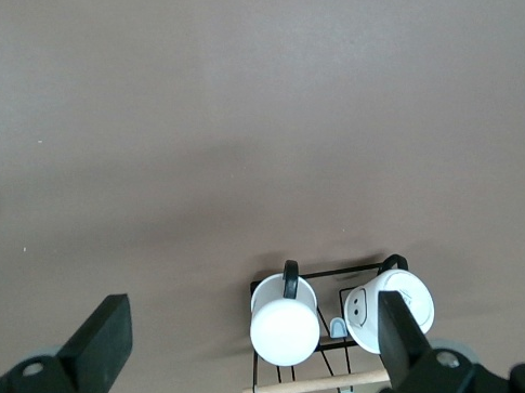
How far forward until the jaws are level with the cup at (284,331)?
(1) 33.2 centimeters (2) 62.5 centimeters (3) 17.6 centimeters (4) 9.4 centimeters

1

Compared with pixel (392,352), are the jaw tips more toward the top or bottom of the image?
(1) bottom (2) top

2

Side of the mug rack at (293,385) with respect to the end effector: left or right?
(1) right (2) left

1

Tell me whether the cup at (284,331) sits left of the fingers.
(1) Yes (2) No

2

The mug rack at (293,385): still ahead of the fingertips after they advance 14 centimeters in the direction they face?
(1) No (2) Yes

2

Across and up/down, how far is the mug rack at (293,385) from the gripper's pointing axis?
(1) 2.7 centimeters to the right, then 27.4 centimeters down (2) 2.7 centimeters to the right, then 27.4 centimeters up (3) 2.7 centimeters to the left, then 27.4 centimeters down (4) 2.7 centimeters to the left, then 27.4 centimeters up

1

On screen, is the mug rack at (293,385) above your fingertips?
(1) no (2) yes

1

